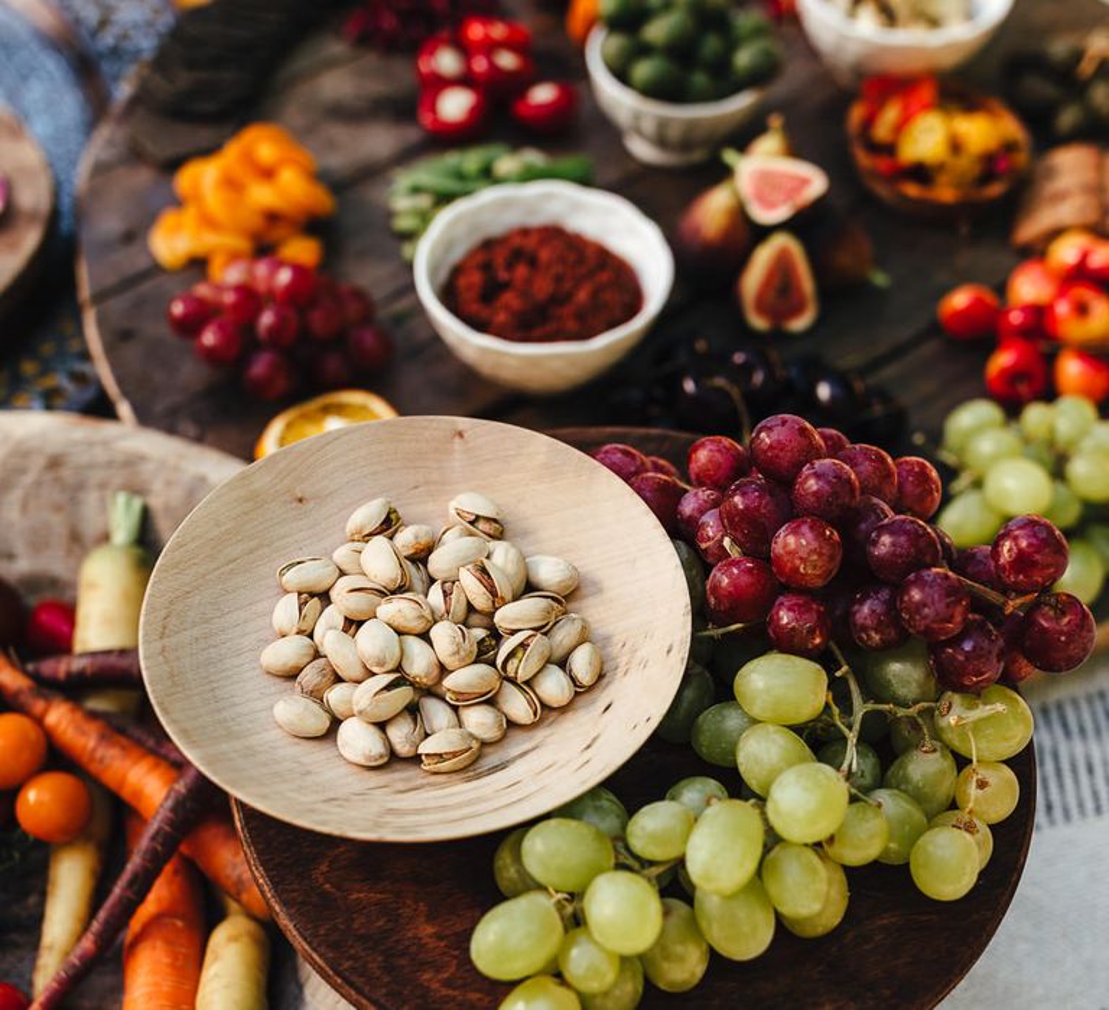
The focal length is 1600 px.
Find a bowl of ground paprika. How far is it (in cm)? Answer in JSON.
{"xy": [543, 282], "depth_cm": 71.7}
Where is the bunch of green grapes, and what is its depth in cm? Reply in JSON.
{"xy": [755, 827], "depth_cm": 46.5}
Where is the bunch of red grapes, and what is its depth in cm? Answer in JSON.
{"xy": [858, 553], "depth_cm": 50.7}
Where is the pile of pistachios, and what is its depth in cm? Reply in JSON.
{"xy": [426, 638], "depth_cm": 52.8}
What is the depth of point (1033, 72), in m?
0.88
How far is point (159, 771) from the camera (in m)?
0.61
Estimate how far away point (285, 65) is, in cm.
90.4
